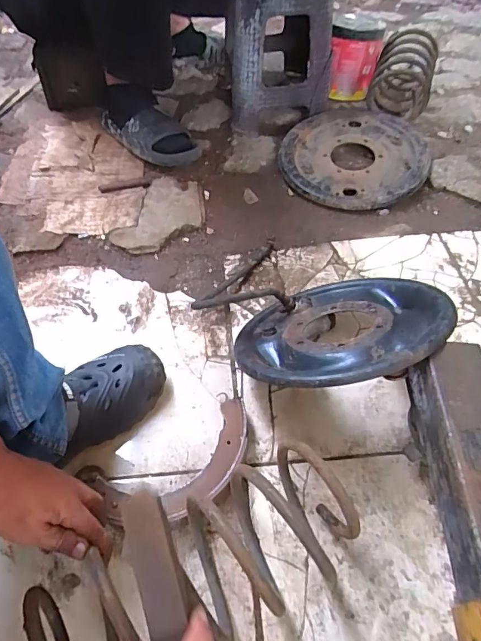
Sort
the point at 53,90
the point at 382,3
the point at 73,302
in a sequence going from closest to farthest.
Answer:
the point at 73,302 → the point at 53,90 → the point at 382,3

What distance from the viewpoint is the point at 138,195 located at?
89.1cm

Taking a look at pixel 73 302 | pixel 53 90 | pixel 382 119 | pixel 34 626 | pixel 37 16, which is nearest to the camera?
pixel 34 626

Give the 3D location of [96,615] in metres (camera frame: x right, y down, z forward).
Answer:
(-0.155, 0.315, 0.477)

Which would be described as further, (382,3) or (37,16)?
(382,3)

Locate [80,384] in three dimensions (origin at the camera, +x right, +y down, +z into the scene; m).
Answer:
(-0.205, 0.081, 0.563)

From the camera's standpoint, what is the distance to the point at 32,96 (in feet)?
3.841

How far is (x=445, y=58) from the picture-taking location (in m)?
1.234

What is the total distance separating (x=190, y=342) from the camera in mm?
690

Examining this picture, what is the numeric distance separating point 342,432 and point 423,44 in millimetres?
880

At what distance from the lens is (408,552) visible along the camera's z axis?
0.503 metres

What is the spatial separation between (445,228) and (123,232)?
0.601 metres

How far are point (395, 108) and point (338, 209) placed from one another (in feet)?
1.379

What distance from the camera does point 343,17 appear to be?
1058 mm

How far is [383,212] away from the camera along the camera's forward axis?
2.798 ft

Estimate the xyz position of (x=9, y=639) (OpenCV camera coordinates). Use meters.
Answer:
(-0.240, 0.330, 0.458)

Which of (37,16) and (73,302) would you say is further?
(37,16)

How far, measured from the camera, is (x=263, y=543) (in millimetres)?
513

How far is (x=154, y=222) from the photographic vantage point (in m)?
0.838

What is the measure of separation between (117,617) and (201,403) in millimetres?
295

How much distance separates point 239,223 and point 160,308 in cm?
24.7

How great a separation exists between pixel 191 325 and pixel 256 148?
1.664 feet

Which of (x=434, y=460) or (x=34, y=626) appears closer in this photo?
(x=34, y=626)
